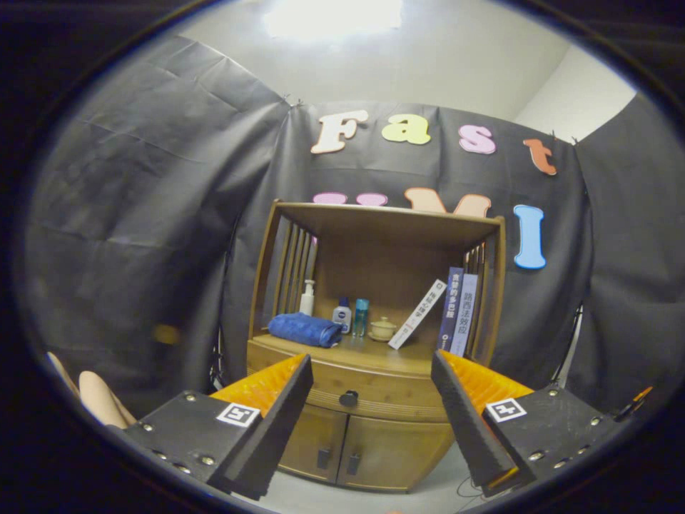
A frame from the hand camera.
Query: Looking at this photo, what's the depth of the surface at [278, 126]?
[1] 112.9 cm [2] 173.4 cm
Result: 1
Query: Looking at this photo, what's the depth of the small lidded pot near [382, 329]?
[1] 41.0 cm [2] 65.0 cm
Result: 2
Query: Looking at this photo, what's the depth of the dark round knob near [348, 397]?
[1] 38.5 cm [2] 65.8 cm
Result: 1
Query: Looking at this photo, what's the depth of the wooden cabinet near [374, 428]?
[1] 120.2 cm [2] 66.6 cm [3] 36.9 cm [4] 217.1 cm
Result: 3
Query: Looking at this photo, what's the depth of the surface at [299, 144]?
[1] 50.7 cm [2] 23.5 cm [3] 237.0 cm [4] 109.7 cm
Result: 4
